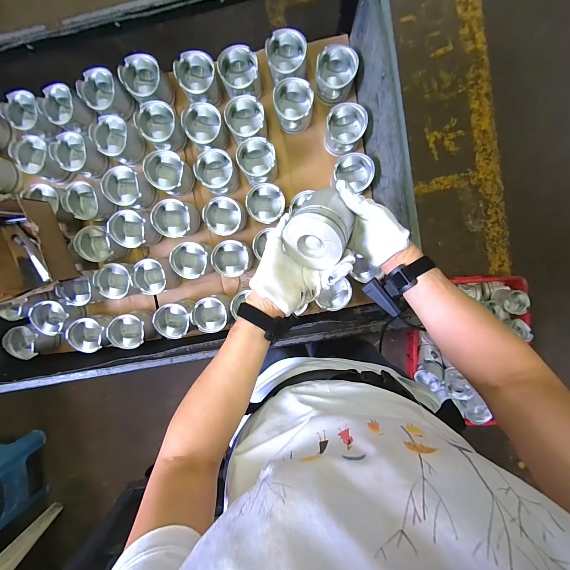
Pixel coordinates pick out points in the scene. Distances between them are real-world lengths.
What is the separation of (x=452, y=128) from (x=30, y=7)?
2.016 m

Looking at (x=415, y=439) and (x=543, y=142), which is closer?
(x=415, y=439)

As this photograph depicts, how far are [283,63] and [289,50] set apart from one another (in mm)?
53

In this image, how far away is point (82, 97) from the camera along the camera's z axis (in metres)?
0.634

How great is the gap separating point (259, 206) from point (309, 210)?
0.332 m

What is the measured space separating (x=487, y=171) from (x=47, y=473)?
252.4 cm

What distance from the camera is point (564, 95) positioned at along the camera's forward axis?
1.208m

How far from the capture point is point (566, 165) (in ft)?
3.997

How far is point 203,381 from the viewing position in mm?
335

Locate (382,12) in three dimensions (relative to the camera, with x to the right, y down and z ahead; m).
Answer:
(0.187, -0.521, 0.516)

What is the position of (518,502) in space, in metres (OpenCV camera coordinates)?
(0.147, 0.137, 0.170)

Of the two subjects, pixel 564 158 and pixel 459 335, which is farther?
pixel 564 158

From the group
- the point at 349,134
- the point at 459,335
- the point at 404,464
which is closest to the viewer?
the point at 404,464

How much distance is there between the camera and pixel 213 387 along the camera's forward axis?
1.072ft

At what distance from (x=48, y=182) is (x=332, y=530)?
947mm

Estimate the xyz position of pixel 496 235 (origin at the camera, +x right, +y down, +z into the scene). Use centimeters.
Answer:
(92.7, -21.6, 118.1)

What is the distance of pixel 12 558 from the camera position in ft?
3.741

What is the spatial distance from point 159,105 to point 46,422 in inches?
64.14

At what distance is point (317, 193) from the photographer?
1.364 ft

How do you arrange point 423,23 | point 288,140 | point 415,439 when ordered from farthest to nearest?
1. point 423,23
2. point 288,140
3. point 415,439

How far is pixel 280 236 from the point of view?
40.3cm

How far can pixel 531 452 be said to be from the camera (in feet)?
0.804

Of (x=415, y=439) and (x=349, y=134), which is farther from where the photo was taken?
(x=349, y=134)
